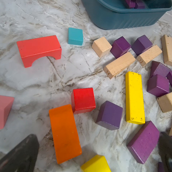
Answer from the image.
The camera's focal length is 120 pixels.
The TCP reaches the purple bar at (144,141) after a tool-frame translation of 0.070 m right, 0.090 m down and 0.057 m forward.
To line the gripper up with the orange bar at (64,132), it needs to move 0.042 m left.
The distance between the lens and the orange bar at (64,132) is 0.147 m.
